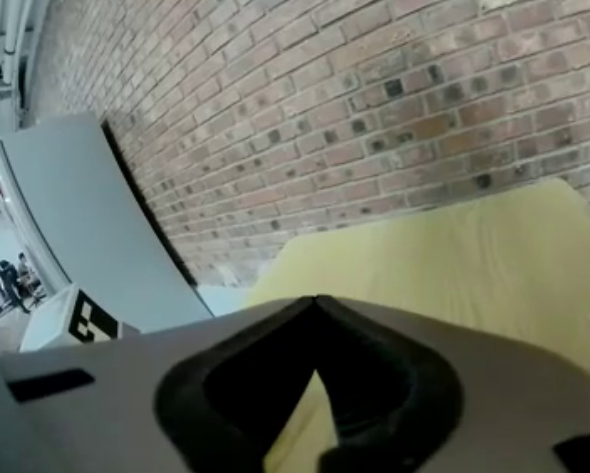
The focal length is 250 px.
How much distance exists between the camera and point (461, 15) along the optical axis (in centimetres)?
33.3

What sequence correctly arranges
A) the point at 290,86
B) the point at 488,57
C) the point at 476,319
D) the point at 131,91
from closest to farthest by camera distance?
1. the point at 476,319
2. the point at 488,57
3. the point at 290,86
4. the point at 131,91

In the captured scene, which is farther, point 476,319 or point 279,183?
point 279,183

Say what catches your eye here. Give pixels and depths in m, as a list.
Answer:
- brick wall [481, 2]: 0.294 m

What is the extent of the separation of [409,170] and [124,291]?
138.5 cm

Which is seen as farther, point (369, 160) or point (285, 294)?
point (369, 160)

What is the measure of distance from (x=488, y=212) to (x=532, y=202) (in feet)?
0.25

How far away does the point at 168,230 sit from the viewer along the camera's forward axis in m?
1.37

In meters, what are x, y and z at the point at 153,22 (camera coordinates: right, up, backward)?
(-0.555, 0.743, -0.653)

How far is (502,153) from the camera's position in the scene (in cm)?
47.4

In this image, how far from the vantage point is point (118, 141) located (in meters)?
1.15

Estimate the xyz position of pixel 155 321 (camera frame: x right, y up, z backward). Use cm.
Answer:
(-75.0, -48.1, -131.8)

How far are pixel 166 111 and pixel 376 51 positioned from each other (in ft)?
2.70

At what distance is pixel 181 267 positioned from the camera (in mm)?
1551

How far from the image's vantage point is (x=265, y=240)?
3.382ft

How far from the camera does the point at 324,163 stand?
71.1 centimetres

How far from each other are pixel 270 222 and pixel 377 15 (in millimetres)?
754

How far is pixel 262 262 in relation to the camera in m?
1.12
